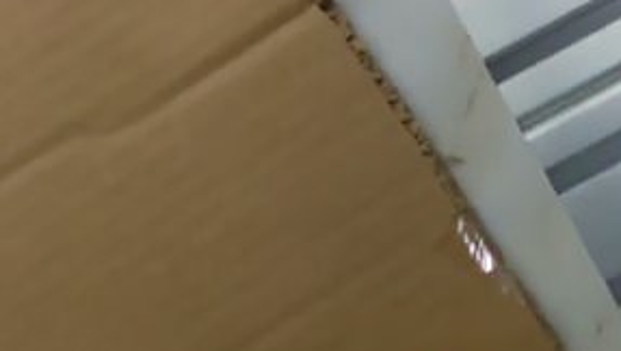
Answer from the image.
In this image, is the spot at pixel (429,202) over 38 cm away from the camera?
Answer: no
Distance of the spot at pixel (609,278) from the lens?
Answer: 12 in
